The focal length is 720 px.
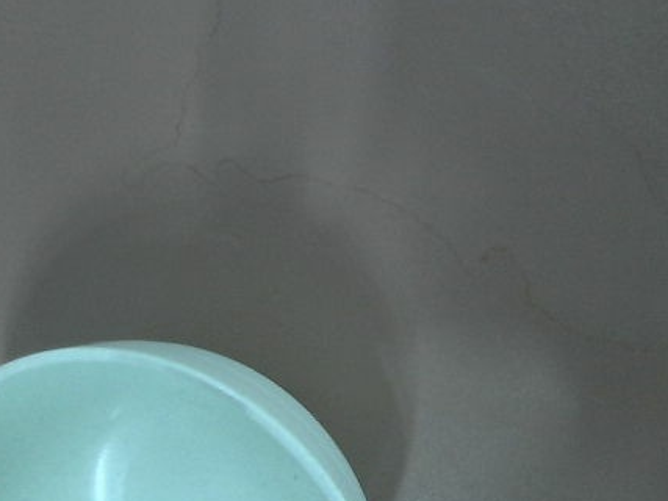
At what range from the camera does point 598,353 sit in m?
0.202

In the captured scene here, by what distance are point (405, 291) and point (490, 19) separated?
0.262 feet

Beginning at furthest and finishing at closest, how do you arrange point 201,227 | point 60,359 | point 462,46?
point 201,227
point 462,46
point 60,359

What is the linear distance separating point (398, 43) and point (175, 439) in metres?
0.138

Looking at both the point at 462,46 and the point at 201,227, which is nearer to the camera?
the point at 462,46

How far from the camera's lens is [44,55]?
0.225m

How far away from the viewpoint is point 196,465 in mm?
228

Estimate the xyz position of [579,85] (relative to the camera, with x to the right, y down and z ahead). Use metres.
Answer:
(0.066, -0.044, 0.192)

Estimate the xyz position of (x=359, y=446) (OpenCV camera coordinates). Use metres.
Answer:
(0.008, 0.059, 0.222)

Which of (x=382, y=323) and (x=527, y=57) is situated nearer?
(x=527, y=57)

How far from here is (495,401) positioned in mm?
210

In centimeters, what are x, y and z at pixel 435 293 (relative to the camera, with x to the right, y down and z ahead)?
(2.9, 1.2, 20.9)

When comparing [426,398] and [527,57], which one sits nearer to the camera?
[527,57]

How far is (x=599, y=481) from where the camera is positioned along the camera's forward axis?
207mm

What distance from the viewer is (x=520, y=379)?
0.208 meters

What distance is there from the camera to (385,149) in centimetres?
20.6

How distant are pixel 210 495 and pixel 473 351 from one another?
9.4 cm

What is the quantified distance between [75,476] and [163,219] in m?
0.085

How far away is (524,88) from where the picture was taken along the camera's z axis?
195 millimetres

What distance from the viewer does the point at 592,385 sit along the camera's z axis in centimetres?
20.3

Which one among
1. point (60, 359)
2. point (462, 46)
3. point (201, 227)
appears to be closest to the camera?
point (60, 359)

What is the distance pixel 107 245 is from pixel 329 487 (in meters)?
0.111
